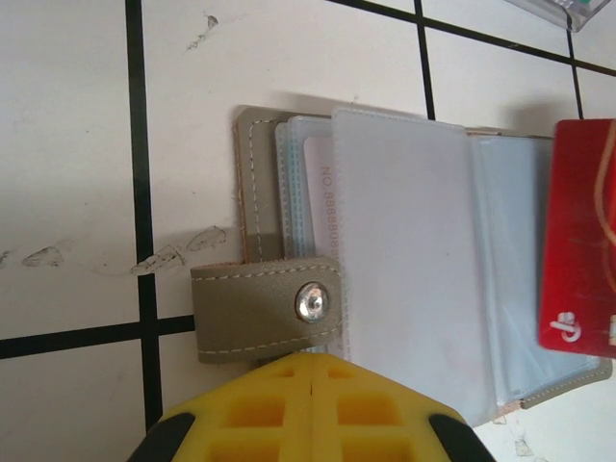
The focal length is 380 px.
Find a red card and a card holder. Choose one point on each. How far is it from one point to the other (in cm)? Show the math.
Red card: pixel (577, 260), depth ≈ 13.4 cm
Card holder: pixel (413, 269), depth ≈ 11.4 cm
Offset across the image ≈ 6.4 cm
Depth offset = 13.4 − 11.4 = 2.0 cm
Total distance = √(offset across the image² + depth offset²) = √(6.4² + 2.0²) = 6.7 cm
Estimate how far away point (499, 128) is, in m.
0.156
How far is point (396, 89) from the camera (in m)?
0.133
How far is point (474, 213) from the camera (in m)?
0.130
